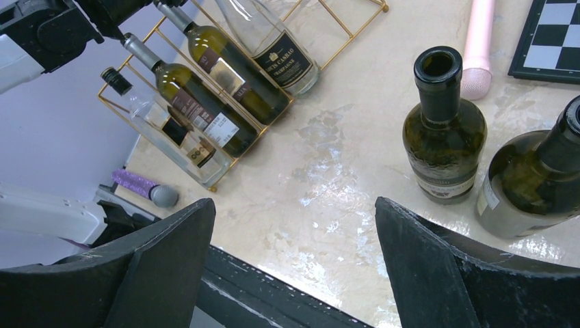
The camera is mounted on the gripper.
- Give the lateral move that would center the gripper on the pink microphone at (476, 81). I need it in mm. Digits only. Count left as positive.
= -261
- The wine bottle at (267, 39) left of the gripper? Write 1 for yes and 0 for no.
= 1
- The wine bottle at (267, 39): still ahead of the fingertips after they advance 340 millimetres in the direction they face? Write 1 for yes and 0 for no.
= 1
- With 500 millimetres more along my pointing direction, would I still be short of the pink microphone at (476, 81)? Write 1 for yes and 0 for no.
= 0
